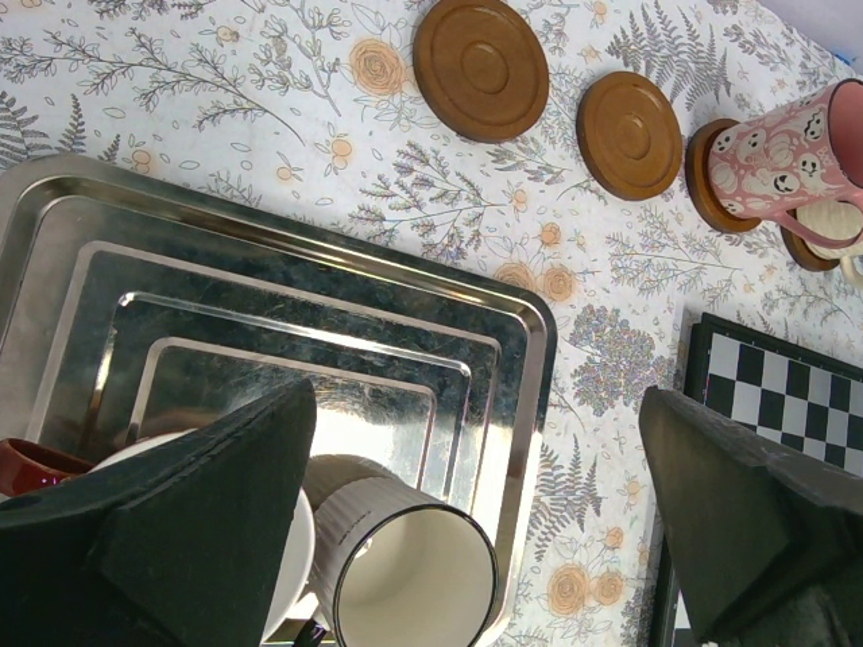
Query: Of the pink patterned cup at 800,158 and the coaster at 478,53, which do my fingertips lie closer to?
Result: Between the pink patterned cup at 800,158 and the coaster at 478,53, my fingertips are closest to the coaster.
